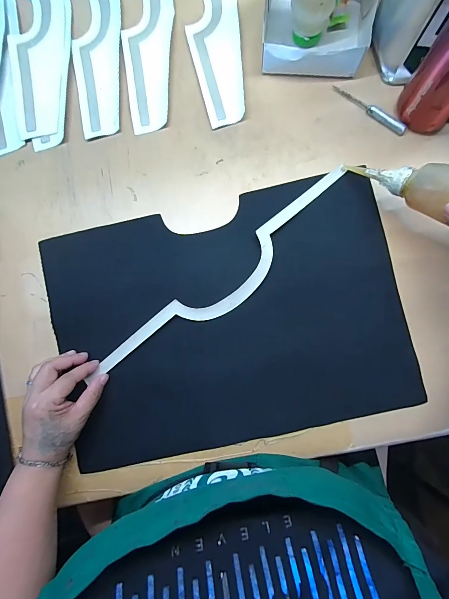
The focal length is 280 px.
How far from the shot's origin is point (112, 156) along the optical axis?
40.1 centimetres

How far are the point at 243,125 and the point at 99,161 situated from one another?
208mm

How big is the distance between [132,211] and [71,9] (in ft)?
1.159

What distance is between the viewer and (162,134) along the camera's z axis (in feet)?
1.314

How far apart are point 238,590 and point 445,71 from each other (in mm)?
506

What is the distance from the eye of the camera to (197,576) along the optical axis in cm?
17.6

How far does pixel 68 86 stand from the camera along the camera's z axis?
1.377 ft

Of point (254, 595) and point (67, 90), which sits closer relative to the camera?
point (254, 595)

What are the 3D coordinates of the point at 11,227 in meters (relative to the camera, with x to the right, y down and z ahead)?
(-0.298, -0.101, 0.398)

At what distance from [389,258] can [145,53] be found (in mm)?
457

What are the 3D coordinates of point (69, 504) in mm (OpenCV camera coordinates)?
(-181, 239, 333)

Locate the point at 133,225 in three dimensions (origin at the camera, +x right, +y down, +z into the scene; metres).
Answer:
(-0.125, -0.101, 0.390)

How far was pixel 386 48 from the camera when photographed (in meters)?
0.374

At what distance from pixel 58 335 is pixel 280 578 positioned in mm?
341

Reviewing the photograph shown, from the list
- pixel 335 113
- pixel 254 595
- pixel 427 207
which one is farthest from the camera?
pixel 335 113

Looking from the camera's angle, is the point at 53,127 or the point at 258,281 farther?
the point at 53,127

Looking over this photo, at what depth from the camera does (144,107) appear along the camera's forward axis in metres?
0.408

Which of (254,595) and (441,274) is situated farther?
(441,274)

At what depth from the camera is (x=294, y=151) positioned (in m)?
0.389

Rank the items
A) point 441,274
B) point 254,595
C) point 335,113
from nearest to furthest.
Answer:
point 254,595 < point 441,274 < point 335,113

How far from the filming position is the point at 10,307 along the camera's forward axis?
37.8 centimetres

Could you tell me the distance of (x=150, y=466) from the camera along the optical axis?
33.7cm

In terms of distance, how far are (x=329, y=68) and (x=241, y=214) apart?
224mm
